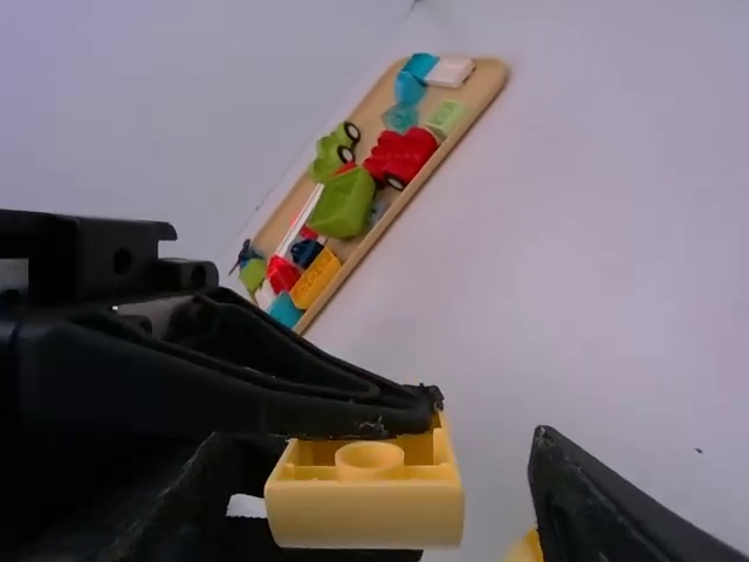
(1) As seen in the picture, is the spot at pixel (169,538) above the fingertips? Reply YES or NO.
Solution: NO
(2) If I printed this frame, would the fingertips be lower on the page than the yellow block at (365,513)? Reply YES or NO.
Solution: NO
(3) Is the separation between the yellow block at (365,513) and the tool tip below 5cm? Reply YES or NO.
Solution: YES
